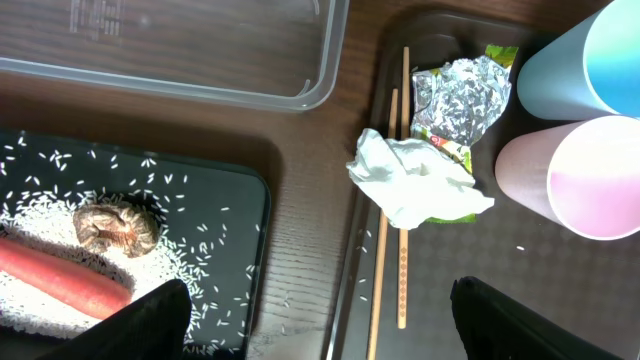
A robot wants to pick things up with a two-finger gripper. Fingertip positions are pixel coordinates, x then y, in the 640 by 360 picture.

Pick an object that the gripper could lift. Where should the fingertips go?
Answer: [[385, 235], [438, 140]]

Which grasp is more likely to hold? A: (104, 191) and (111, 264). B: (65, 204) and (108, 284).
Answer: A

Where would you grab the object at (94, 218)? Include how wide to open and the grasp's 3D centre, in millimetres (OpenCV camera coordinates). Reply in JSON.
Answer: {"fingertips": [[123, 190], [125, 267]], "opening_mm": 65, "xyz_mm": [-165, 41, 269]}

